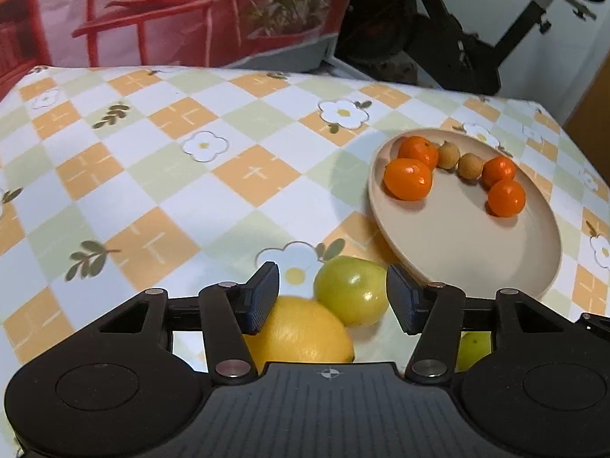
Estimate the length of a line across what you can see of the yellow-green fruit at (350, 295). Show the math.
Physical span: about 4.1 cm
Edge pixels: (350, 256), (350, 326)
Span in the image = 326 - 256 = 70 px
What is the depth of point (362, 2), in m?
1.158
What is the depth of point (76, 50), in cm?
50.3
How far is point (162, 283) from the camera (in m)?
0.196
